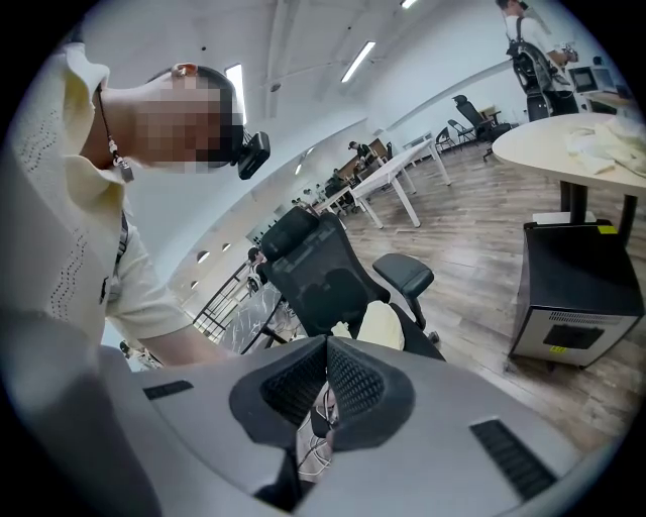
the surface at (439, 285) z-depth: 1.04 m.
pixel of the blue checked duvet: Not in frame.
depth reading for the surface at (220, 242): 5.84 m.
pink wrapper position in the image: Pink wrapper not visible.
